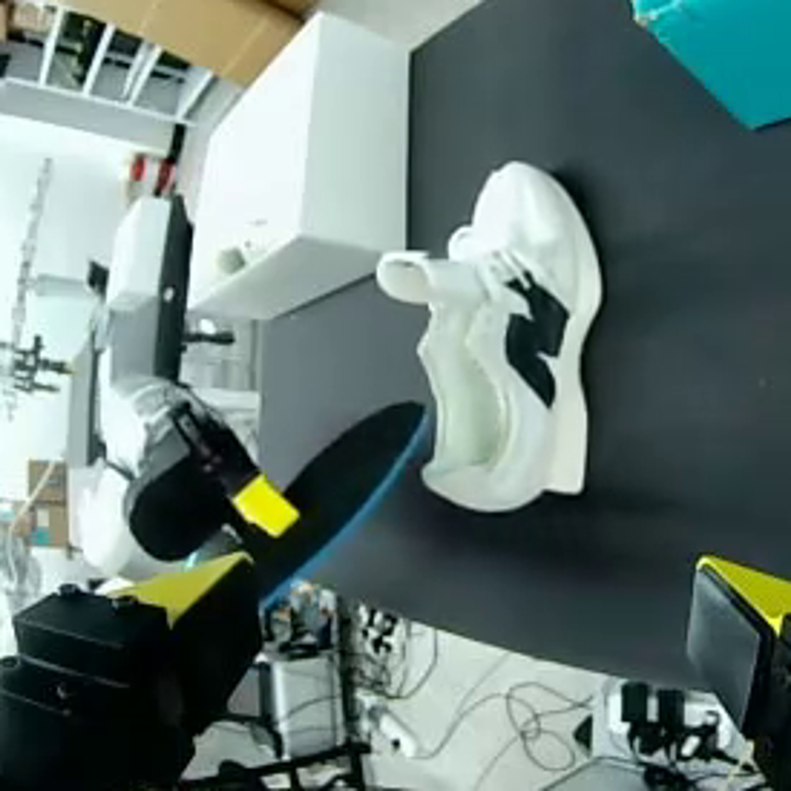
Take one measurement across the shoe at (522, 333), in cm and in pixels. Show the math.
Real span ≈ 14.4 cm
Opposite edges: (420, 357), (596, 317)
Span in the image = √((596 − 420)² + (357 − 317)²) = 180 px
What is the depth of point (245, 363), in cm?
296.3
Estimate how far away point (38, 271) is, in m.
3.925
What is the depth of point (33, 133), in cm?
389.0
